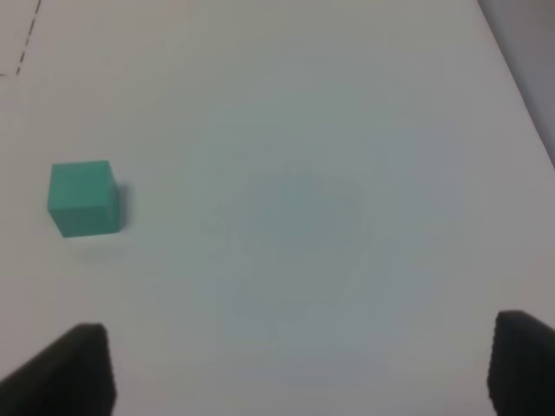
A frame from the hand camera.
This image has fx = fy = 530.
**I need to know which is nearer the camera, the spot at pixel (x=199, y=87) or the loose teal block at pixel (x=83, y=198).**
The loose teal block at pixel (x=83, y=198).

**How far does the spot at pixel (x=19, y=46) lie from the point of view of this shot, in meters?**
~0.52 m.

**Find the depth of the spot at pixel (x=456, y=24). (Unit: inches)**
~23 in.

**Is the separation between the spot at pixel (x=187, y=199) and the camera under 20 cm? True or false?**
False.

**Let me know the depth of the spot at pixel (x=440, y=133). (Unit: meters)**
~0.49 m.

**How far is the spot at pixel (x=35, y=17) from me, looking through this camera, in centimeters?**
~55 cm.

